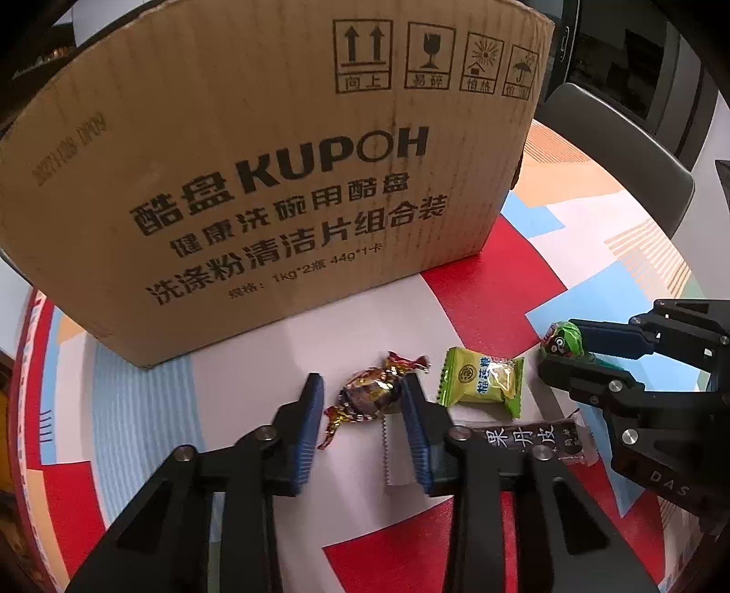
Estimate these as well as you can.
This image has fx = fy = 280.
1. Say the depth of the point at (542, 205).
About 202 millimetres
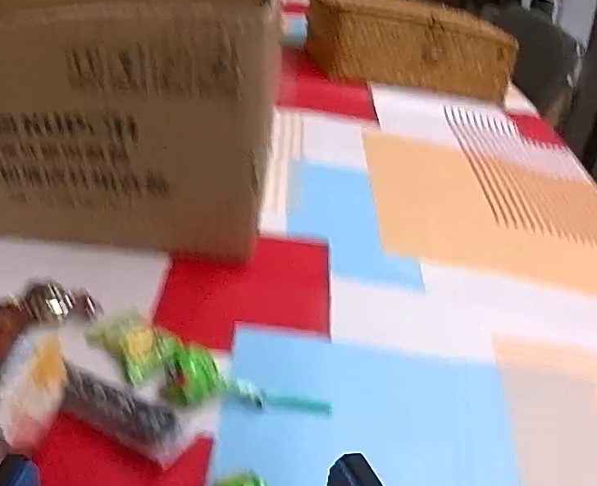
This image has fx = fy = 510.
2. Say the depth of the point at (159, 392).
About 217 millimetres
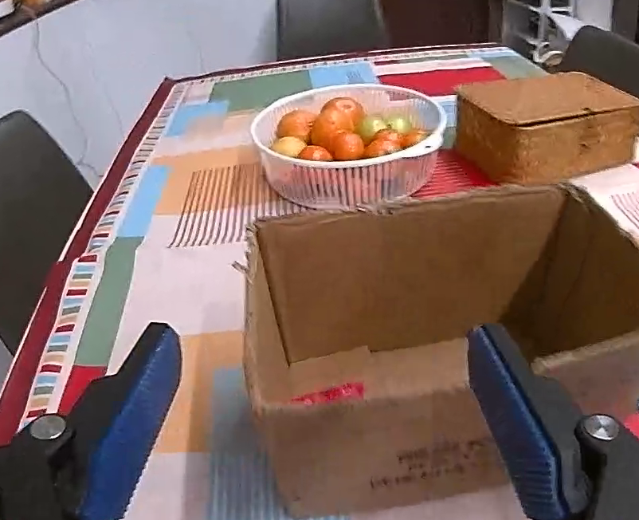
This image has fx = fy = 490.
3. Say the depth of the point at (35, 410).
About 374 millimetres
